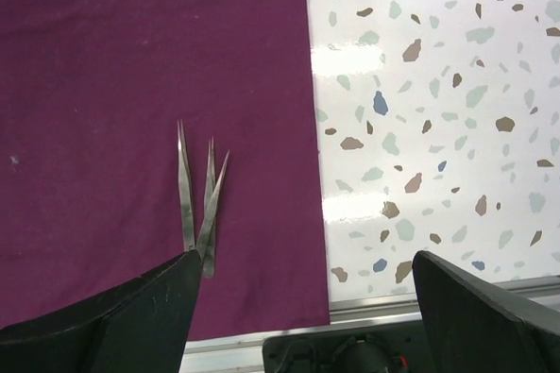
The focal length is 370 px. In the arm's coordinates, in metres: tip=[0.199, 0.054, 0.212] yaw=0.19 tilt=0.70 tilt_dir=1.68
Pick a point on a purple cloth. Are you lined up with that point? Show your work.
Purple cloth: at (108, 62)
Where the gripper would land if lowered straight down: (293, 195)
Error right in the picture ≈ -0.154 m
Error up in the picture ≈ 0.113 m
Picture right, in the arm's axes = (cos(yaw), sin(yaw)) = (cos(0.19), sin(0.19)) = (0.982, 0.189)
Picture up, in the arm's axes = (-sin(yaw), cos(yaw)) = (-0.189, 0.982)
Move = error right × picture right + error up × picture up = -0.154 × (0.982, 0.189) + 0.113 × (-0.189, 0.982) = (-0.173, 0.082) m
Goal = tip + move = (0.199, 0.054) + (-0.173, 0.082) = (0.026, 0.136) m
Length of the move = √((-0.173)² + 0.082²) = 0.191 m
Lined up (within 0.02 m)? 0.191 ≥ 0.02, so no
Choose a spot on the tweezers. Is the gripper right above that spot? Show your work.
Tweezers: at (209, 224)
Where the gripper would land if lowered straight down: (293, 195)
Error right in the picture ≈ -0.077 m
Error up in the picture ≈ -0.025 m
Picture right, in the arm's axes = (cos(yaw), sin(yaw)) = (cos(0.19), sin(0.19)) = (0.982, 0.189)
Picture up, in the arm's axes = (-sin(yaw), cos(yaw)) = (-0.189, 0.982)
Move = error right × picture right + error up × picture up = -0.077 × (0.982, 0.189) + (-0.025) × (-0.189, 0.982) = (-0.071, -0.039) m
Goal = tip + move = (0.199, 0.054) + (-0.071, -0.039) = (0.128, 0.015) m
Length of the move = √((-0.071)² + (-0.039)²) = 0.081 m
Lined up (within 0.02 m)? 0.081 ≥ 0.02, so no
